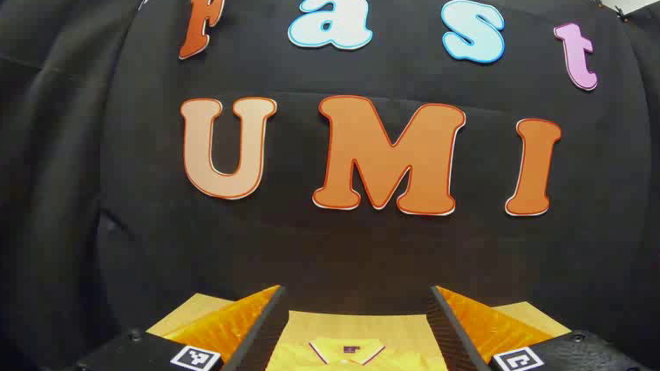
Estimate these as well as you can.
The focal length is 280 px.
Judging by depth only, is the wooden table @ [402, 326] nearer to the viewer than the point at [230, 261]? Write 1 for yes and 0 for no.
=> 1
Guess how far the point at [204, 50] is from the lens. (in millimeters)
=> ~707mm.
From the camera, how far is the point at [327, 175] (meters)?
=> ~0.707m.
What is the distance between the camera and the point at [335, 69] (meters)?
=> ~0.673m.
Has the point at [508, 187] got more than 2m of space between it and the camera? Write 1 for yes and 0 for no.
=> 0
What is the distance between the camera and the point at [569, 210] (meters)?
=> ~0.636m.
